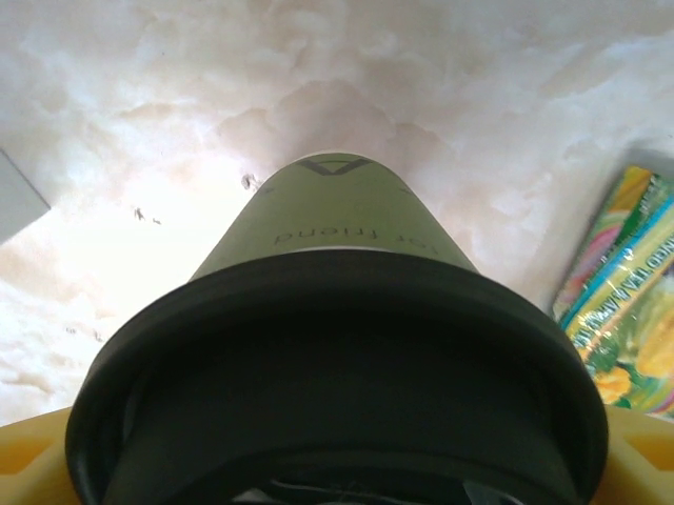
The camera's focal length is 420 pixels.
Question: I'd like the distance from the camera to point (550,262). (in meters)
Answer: Close to 0.196 meters.

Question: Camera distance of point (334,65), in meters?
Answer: About 0.154 meters from the camera.

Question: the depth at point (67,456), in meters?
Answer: 0.067 meters.

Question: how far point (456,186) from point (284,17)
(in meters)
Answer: It comes to 0.094 meters.

